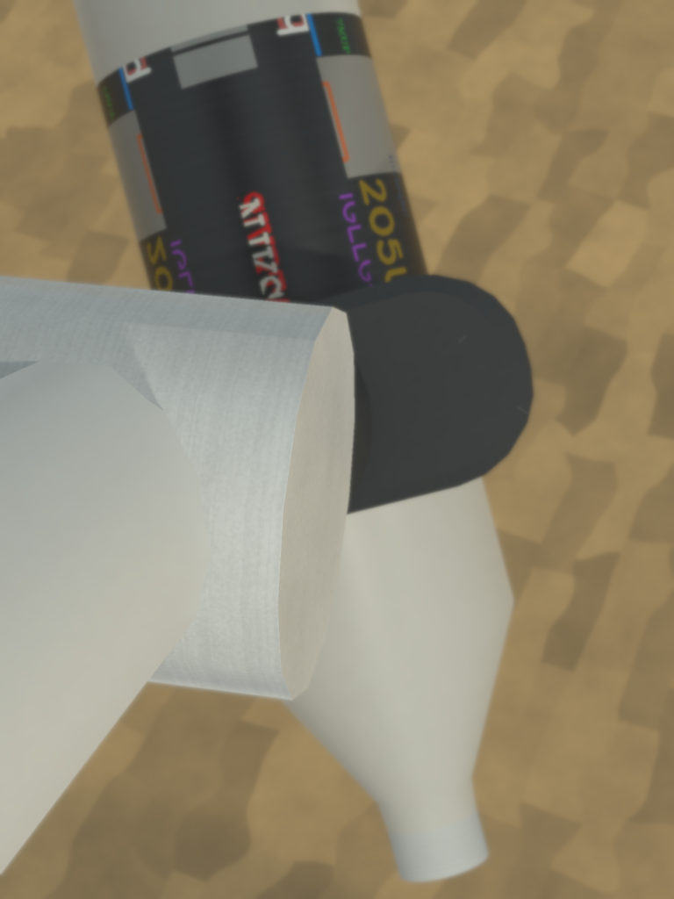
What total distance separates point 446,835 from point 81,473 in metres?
0.342

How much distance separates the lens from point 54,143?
1978 millimetres

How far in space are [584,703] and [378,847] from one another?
21.4 cm

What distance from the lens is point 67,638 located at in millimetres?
232

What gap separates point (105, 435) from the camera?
27.8 centimetres

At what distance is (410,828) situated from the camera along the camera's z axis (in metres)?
0.574

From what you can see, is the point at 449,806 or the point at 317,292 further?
the point at 449,806

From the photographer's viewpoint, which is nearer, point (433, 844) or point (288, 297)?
point (288, 297)

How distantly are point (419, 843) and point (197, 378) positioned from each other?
30.9 centimetres

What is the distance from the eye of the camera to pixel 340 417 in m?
0.341

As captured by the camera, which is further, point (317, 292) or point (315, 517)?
point (317, 292)

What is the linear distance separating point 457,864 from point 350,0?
10.82 inches

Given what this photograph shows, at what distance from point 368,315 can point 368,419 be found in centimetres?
2.9

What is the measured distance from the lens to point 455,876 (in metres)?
1.412

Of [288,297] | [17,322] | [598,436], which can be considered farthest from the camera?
[598,436]

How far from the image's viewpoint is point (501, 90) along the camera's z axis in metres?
1.991

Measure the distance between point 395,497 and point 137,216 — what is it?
14.5 cm

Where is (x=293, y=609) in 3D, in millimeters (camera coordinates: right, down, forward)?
(-8, 28, 312)

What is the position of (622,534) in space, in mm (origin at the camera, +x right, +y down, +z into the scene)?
(255, 76, 1608)

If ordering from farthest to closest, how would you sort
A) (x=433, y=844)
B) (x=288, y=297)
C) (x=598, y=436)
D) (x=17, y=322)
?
(x=598, y=436)
(x=433, y=844)
(x=288, y=297)
(x=17, y=322)

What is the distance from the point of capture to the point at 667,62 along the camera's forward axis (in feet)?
6.577

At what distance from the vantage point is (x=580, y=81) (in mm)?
1994

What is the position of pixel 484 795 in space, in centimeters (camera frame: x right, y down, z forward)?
(12.0, 28.0, 145.5)
